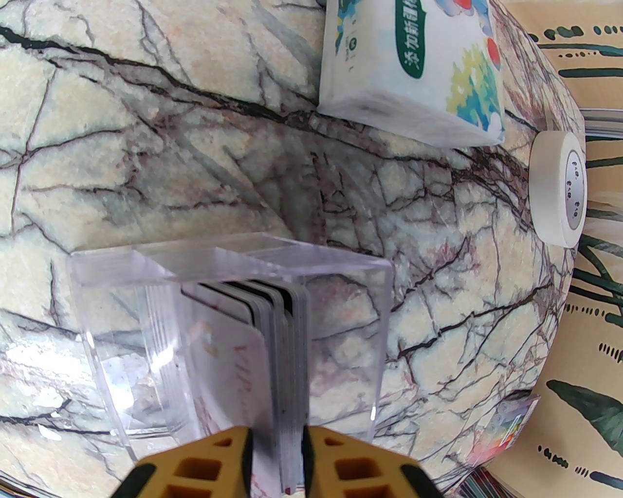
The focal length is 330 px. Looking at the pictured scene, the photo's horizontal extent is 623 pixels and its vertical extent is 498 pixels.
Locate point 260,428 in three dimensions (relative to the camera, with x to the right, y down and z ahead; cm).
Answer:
(-0.6, 5.1, 8.4)

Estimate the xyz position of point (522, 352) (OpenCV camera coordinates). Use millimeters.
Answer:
(274, 114, 277)

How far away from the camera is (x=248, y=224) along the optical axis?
0.149 meters

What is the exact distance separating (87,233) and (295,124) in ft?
0.353

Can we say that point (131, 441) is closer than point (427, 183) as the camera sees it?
Yes

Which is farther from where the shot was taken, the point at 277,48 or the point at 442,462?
the point at 442,462

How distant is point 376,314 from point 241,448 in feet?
0.429

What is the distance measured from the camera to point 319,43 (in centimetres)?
14.2

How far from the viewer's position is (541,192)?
0.697ft

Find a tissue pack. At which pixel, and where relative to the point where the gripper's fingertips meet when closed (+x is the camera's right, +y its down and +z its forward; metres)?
(413, 72), offset (0.047, -0.116, 0.011)

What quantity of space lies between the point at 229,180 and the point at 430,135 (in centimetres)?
10.6

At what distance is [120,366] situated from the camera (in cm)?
14.0

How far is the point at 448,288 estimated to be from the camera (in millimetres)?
203

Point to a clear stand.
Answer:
[121,311]

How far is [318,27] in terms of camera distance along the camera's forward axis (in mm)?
140

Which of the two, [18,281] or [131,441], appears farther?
[131,441]

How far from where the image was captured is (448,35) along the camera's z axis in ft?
0.329

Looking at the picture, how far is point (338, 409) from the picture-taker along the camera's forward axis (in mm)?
190

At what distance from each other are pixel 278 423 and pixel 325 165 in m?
0.119
